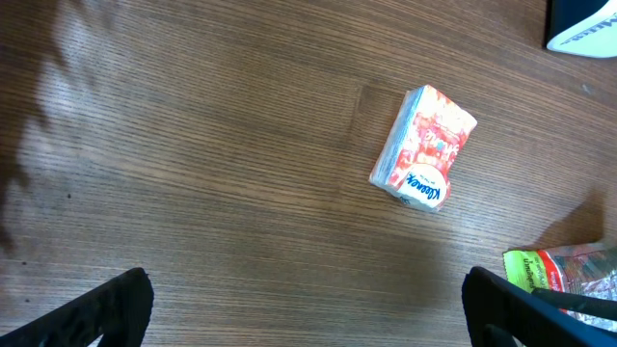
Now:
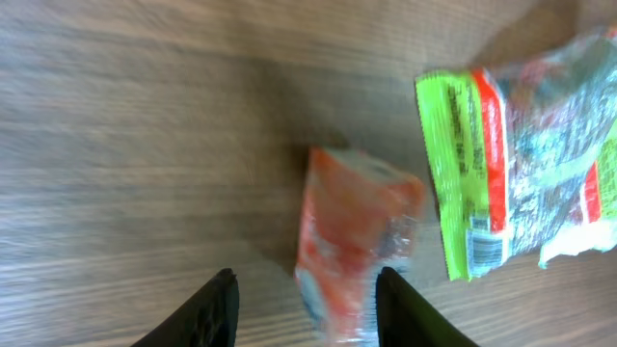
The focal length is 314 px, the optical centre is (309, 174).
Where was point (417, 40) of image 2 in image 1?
[504, 229]
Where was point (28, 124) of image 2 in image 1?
[330, 264]
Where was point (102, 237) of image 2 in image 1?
[341, 322]
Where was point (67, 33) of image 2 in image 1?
[354, 227]
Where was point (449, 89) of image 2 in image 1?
[525, 259]
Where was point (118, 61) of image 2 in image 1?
[368, 238]
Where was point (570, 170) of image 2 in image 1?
out of view
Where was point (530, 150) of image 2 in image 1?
hidden
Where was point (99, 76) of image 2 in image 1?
[360, 245]
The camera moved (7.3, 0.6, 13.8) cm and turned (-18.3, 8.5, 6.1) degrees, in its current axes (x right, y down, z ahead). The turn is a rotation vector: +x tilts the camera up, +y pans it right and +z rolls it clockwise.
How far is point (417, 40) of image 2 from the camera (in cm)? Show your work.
In image 1: (504, 229)
Lens distortion: small
With the camera's turn undone = (504, 229) rotated by (18.3, -8.5, -6.1) degrees = (444, 110)
Disparity in y = 110 - 40 = 70 px
Pixels from centre = 110 - 174 = -64 px
Depth = (focal length × move down - pixels from centre × move ahead) / disparity = (314 × 0.6 - (-64) × 13.8) / 70 = (188.4 - (-883.2)) / 70 = 1071.6 / 70 = 15.3 cm
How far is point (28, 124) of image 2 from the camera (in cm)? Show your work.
In image 1: (330, 264)
Lens distortion: small
With the camera's turn undone = (330, 264) rotated by (18.3, -8.5, -6.1) degrees = (287, 161)
Disparity in x = 287 - 28 = 259 px
Pixels from centre = 287 - 309 = -22 px
Depth = (focal length × move right - pixels from centre × move ahead) / disparity = (314 × 7.3 - (-22) × 13.8) / 259 = (2292.2 - (-303.6)) / 259 = 2595.8 / 259 = 10.0 cm
